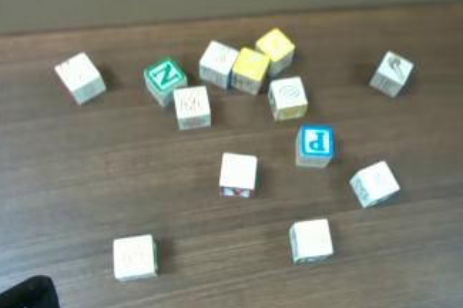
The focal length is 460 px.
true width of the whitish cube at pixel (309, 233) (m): 0.033
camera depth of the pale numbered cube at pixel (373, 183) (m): 0.419
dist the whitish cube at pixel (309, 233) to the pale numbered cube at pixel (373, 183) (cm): 7.6
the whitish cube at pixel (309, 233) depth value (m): 0.393
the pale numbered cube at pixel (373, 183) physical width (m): 0.036
